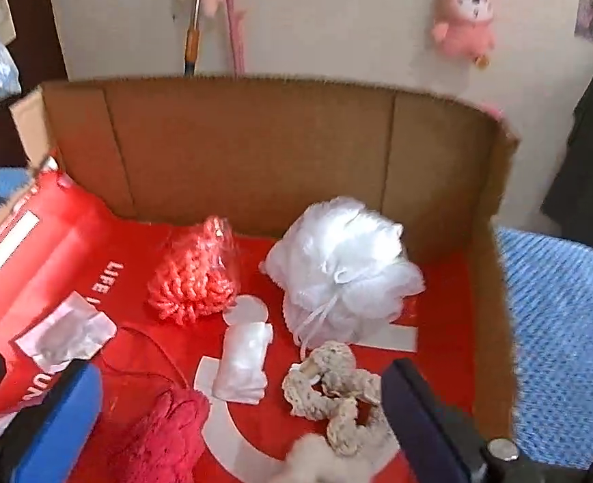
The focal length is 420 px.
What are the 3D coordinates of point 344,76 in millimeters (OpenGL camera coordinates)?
(154, 491, -1182)

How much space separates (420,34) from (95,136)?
3.351 feet

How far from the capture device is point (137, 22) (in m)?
1.20

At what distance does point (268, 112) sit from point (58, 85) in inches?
6.96

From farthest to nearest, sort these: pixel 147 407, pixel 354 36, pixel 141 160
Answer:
1. pixel 354 36
2. pixel 141 160
3. pixel 147 407

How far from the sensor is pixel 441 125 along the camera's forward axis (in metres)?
0.25

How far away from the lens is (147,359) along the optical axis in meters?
0.25

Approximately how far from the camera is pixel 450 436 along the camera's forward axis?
79 millimetres

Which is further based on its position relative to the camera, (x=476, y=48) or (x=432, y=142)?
(x=476, y=48)

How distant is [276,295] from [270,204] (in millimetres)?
70

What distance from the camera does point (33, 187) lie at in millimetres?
297

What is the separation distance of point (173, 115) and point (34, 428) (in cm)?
25.3

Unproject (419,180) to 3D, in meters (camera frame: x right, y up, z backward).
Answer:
(0.085, 0.041, -0.278)

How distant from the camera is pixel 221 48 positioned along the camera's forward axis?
1176 millimetres

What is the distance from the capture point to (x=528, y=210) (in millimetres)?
1298

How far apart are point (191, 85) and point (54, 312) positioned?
193 mm

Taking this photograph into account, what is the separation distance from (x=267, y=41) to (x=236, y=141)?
102.4cm

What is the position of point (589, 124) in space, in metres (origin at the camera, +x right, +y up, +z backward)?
(0.856, 0.334, -0.955)

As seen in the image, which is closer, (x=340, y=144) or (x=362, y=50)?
(x=340, y=144)

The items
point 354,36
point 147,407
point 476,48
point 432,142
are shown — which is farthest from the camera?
point 354,36

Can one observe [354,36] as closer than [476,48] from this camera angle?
No

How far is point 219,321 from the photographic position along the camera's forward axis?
0.28 meters

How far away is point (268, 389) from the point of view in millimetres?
244
